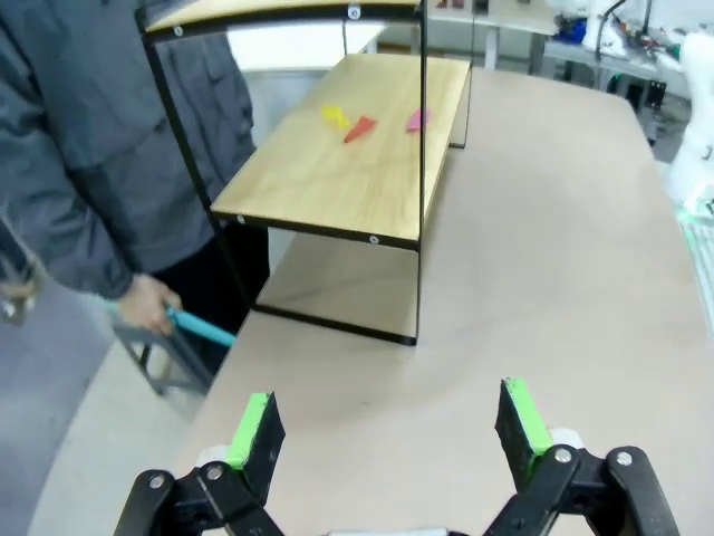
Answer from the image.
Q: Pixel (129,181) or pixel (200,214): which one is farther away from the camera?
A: pixel (200,214)
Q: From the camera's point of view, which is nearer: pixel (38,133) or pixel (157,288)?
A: pixel (38,133)
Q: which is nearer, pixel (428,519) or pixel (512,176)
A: pixel (428,519)
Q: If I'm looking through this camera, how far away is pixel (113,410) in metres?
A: 1.306 metres
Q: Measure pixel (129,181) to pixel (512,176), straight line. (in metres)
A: 0.580 metres
